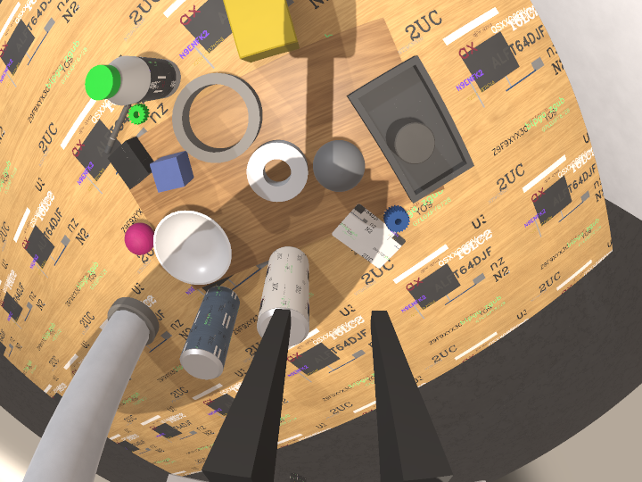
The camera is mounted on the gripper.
Between the point at x=456, y=356 and the gear @ x=396, y=219, which is at greater depth? Reply in plain English.
the point at x=456, y=356
Is the card @ x=368, y=236 more in the foreground than the ball @ x=339, y=165?
No.
Estimate the distance from the camera to the can @ x=287, y=292. Report lengths in mm. Reply in plain English.
Estimated at 335mm.
